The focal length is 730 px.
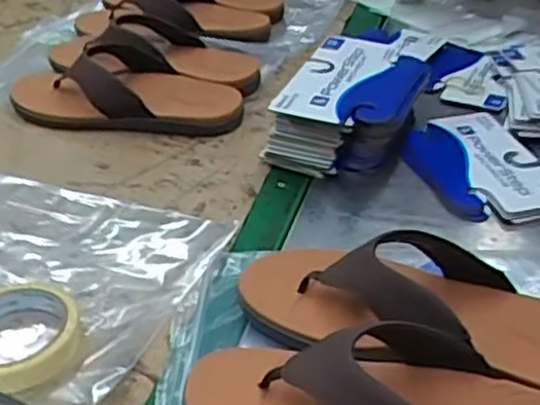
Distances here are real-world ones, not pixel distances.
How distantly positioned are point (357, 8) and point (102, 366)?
2.519 ft

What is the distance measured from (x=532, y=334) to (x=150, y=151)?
455 mm

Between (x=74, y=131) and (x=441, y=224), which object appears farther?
(x=74, y=131)

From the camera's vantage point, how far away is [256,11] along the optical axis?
3.475 ft

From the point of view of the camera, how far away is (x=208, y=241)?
66.8cm

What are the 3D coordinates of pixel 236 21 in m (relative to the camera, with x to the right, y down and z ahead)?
(-0.048, -0.255, 1.032)

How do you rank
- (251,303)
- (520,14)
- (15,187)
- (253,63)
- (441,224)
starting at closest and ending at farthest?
1. (251,303)
2. (441,224)
3. (15,187)
4. (253,63)
5. (520,14)

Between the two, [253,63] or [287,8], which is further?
[287,8]

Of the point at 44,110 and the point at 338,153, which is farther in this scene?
the point at 44,110

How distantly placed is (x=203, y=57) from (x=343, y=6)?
0.304m

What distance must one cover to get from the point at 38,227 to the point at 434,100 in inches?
18.18

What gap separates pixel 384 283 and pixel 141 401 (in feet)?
0.622

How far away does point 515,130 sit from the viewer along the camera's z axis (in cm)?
78.6

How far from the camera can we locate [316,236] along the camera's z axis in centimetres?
66.8

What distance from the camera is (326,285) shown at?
54.7cm

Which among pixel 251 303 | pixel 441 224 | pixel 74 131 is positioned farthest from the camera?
pixel 74 131

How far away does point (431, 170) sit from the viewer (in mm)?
732

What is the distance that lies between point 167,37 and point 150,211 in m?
0.351

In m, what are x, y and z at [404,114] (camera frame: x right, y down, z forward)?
(0.135, -0.088, 0.732)

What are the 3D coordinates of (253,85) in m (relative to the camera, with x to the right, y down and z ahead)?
(-0.020, -0.143, 0.899)

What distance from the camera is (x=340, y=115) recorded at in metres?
0.695

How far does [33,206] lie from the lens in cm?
72.9

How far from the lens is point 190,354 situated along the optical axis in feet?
1.783
